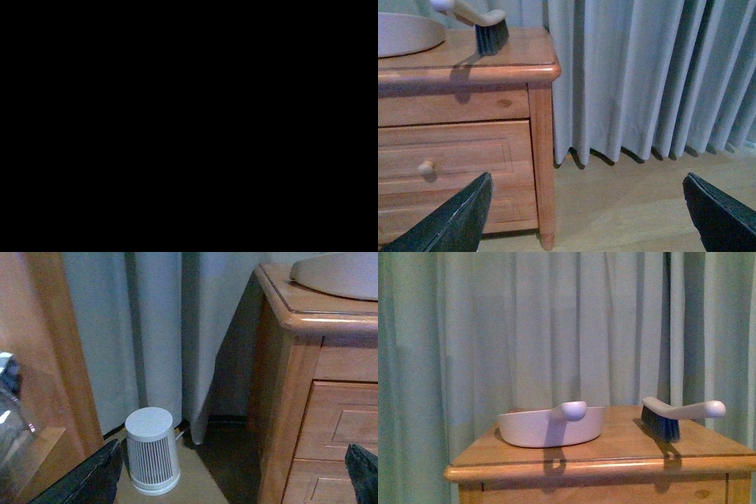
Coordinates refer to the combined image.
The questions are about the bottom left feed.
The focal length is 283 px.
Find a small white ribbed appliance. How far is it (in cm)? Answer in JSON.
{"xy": [153, 450], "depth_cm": 69.4}
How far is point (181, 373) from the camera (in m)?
0.754
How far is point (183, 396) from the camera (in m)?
0.799
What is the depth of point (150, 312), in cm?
62.9
